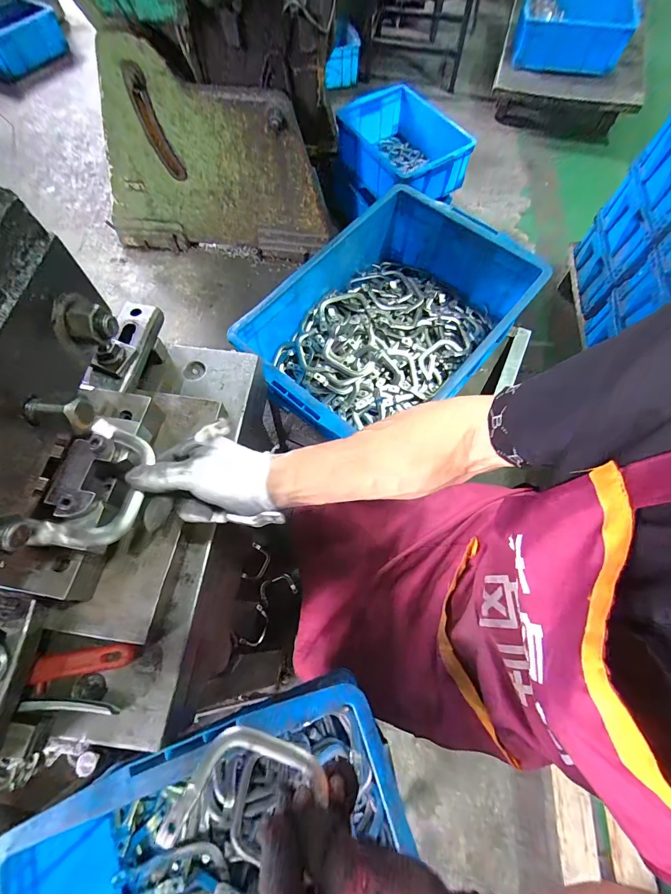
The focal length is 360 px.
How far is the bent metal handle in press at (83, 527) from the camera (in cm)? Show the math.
Edges: (122, 420), (36, 546)
Physical size ≈ 13.1 cm
Size in the image = √((122 - 36)² + (546 - 420)²) = 153 px
Distance from the camera = focal length · physical size / size in the image = 360 · 13.1 / 153 = 30.8 cm
